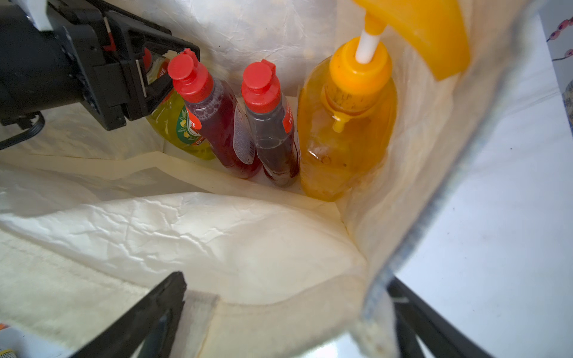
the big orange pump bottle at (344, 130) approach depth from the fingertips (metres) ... 0.077
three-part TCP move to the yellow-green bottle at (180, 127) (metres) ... left by 0.130, then up by 0.021, then forward by 0.191
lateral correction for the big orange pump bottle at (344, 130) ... right
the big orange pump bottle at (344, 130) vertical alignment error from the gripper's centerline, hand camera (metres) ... up by 0.049
